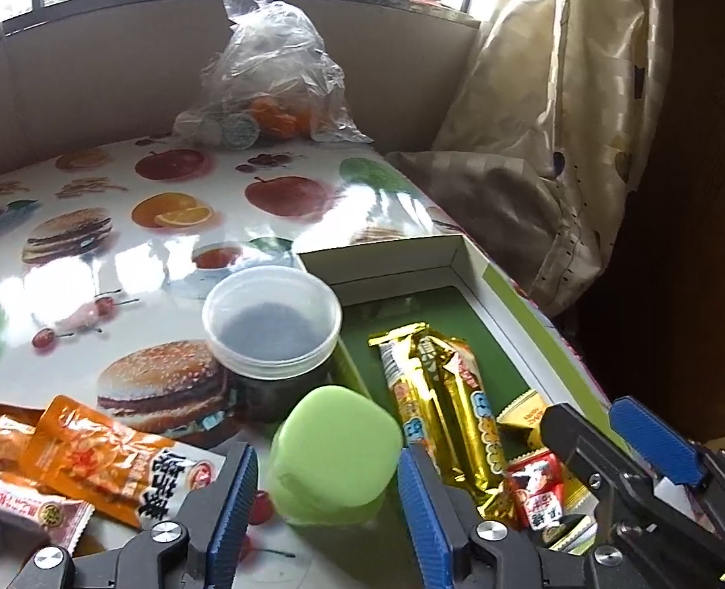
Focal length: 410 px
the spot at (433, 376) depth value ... 23.4 centimetres
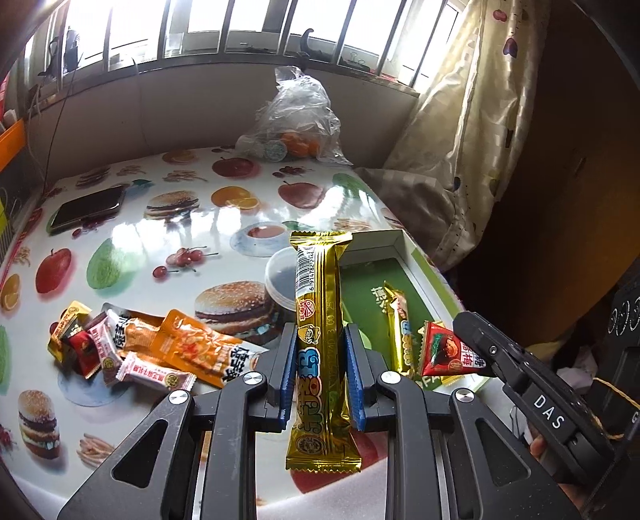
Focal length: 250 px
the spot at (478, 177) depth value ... 53.7 centimetres
